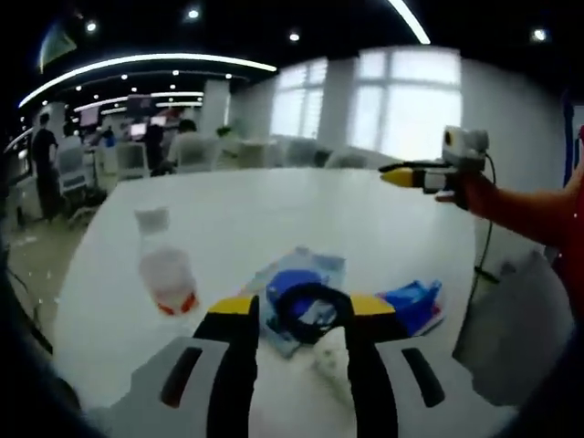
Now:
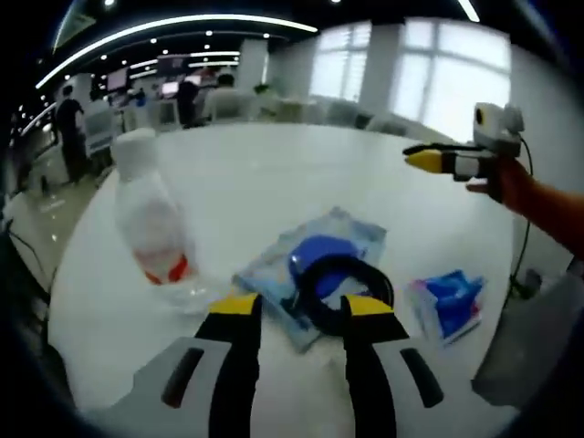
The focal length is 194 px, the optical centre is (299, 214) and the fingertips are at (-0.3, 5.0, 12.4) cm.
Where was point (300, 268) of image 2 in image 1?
[277, 295]
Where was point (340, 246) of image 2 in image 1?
[307, 277]
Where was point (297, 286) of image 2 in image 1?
[276, 309]
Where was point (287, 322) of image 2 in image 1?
[272, 336]
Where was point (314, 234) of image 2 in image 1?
[284, 268]
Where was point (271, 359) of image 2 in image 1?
[263, 365]
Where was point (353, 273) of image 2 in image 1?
[320, 296]
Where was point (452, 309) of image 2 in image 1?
[410, 312]
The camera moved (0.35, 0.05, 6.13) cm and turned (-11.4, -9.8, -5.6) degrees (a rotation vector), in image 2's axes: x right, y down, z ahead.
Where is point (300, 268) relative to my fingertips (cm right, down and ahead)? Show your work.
Same point in image 1: (277, 295)
Lens distortion: too large to triangulate
Depth ≈ 21.2 cm
Right of the camera ≈ 0.1 cm
Down from the camera ≈ 6.1 cm
Offset = (right, down, depth) − fingertips = (0.1, 6.1, 21.2) − (-0.3, 5.0, 12.4) = (0.4, 1.1, 8.8) cm
Between the fingers? no
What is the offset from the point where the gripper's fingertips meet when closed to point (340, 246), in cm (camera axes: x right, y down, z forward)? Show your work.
Same point in image 1: (307, 277)
Lens distortion: small
Without the rotation = (307, 277) rotated by (11.4, 9.8, 5.6) degrees = (336, 239)
Disparity in y = 239 − 246 = -7 px, too small to triangulate
Depth ≈ 25.7 cm
Right of the camera ≈ 5.6 cm
Down from the camera ≈ 4.4 cm
Offset = (right, down, depth) − fingertips = (5.6, 4.4, 25.7) − (-0.3, 5.0, 12.4) = (5.9, -0.6, 13.3) cm
Between the fingers? no
